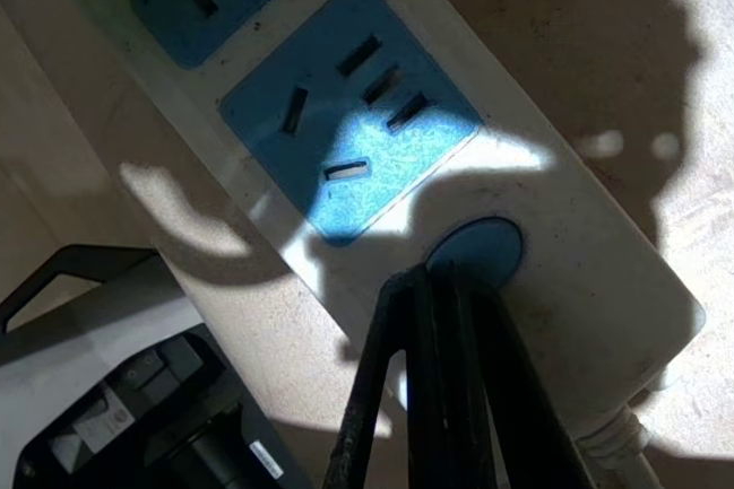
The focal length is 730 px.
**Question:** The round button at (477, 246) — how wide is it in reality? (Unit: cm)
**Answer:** Approximately 1.0 cm.

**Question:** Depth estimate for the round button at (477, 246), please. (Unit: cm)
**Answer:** Approximately 13.2 cm.

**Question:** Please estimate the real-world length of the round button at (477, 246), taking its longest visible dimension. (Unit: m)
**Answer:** Approximately 0.014 m.

